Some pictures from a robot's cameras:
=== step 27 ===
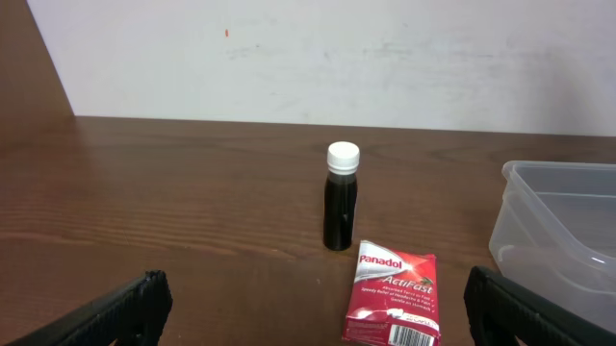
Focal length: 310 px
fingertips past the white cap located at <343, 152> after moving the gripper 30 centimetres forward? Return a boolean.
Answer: True
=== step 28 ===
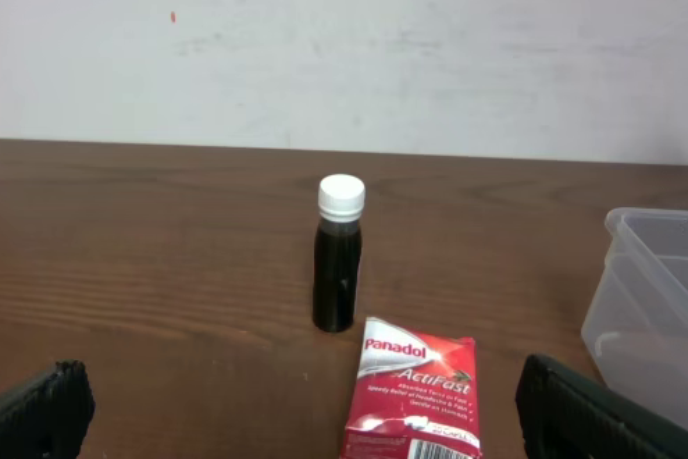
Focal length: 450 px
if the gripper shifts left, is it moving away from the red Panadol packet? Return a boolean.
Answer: True
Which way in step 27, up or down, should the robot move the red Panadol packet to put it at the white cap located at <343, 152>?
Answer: up
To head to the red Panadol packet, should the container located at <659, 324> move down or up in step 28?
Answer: down
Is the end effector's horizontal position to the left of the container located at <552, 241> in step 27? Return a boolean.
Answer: True
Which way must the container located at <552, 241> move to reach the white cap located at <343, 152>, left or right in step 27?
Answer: left
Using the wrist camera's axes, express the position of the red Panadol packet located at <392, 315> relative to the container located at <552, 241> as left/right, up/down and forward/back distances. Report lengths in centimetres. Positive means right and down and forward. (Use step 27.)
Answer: (-12.7, +5.3, -0.7)
